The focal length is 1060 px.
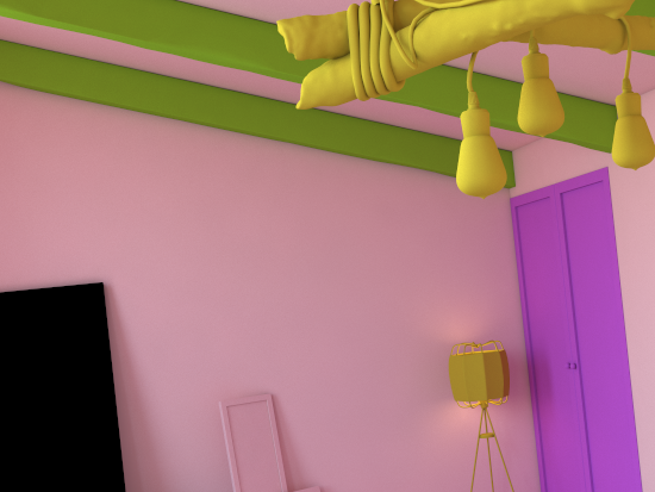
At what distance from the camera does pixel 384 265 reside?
8104 mm

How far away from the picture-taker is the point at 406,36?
212 centimetres

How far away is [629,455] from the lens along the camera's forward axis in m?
6.78

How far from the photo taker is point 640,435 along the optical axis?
6.59 meters

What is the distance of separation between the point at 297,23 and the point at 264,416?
19.1 ft

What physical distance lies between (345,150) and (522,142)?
1330 millimetres

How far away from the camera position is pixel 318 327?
7.96 metres

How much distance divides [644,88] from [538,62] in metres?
4.17

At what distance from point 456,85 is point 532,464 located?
3401 millimetres

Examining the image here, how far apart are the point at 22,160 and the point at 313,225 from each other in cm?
209

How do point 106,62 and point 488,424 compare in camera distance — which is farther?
point 488,424

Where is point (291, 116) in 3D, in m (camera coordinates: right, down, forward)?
(-0.26, -0.95, 7.91)

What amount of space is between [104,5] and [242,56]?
0.78 metres

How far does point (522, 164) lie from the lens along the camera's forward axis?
8.09 metres

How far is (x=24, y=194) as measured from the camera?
7.60m

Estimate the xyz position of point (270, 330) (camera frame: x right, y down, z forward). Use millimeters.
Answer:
(-414, 628, 7878)

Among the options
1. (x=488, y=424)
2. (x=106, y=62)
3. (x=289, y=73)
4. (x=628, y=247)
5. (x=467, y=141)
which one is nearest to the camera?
(x=467, y=141)

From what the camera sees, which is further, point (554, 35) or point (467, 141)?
point (554, 35)

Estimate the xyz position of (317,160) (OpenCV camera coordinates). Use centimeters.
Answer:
(-7, -64, 806)

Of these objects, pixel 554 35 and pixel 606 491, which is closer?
pixel 554 35

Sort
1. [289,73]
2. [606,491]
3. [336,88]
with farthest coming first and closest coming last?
[606,491] > [289,73] > [336,88]

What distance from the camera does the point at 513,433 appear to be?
27.0ft

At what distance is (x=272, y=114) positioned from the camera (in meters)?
7.88
